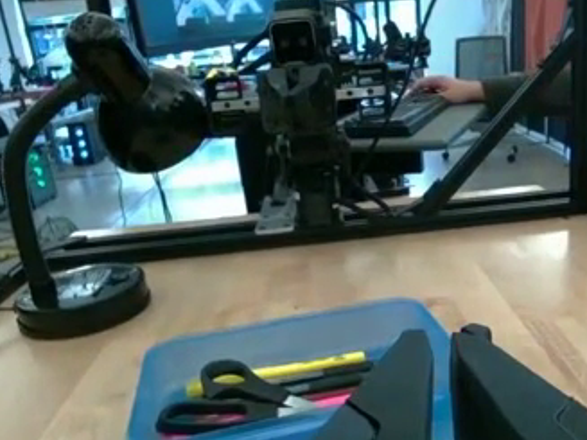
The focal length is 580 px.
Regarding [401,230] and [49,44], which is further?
[49,44]

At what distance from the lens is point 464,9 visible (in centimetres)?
384.7

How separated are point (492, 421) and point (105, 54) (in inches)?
22.35

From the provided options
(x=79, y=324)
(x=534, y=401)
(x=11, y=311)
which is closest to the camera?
(x=534, y=401)

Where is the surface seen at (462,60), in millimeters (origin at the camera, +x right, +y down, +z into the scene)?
(1055, -998, 3560)

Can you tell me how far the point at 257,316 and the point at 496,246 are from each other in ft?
0.94

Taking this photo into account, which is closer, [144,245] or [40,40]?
[144,245]

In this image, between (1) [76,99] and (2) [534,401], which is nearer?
(2) [534,401]

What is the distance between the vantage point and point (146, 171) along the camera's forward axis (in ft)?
2.20

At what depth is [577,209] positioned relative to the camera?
0.71 metres

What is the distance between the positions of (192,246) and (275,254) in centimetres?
11.3

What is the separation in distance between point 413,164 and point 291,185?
11.22 inches

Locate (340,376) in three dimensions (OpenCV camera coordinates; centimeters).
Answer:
(3.6, 11.8, 43.6)

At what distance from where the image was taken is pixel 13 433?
45.3cm

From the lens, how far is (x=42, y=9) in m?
4.84

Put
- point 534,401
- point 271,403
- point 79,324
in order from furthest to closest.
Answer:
point 79,324, point 271,403, point 534,401

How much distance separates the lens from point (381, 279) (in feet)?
2.02

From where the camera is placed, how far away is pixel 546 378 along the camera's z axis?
1.307ft

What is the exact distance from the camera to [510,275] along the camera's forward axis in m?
0.58

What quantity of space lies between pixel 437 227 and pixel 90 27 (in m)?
0.45

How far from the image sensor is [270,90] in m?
0.57

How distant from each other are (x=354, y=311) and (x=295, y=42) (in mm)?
292

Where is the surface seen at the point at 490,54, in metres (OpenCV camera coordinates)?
(1.257, -1.053, 3.604)
